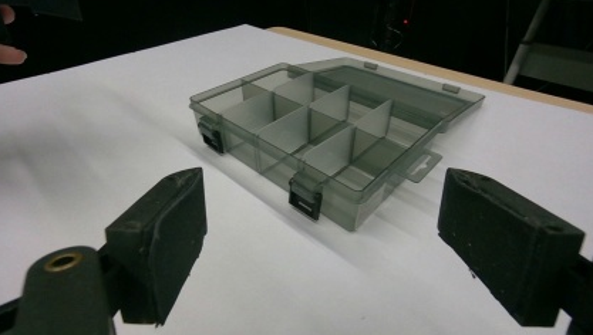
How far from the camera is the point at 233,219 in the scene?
0.23 meters

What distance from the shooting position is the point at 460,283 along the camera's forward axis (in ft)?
0.62

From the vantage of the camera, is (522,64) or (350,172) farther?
(522,64)

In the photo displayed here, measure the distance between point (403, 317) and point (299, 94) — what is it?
0.783 ft

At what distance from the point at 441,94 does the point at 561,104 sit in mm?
165

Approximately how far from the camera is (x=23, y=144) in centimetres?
30.6

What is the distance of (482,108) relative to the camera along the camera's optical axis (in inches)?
14.26

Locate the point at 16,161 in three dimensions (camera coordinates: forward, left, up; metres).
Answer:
(0.286, 0.262, 0.006)

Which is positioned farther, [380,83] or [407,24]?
[407,24]

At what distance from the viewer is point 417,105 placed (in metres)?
0.36

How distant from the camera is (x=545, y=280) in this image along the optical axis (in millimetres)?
63

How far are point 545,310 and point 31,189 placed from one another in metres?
0.33

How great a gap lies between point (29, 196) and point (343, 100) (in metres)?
0.29

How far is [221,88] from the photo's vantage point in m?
0.32

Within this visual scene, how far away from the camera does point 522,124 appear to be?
13.15 inches

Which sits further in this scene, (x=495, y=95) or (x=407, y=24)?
(x=407, y=24)

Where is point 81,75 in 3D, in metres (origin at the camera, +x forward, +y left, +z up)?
(0.440, 0.309, 0.132)
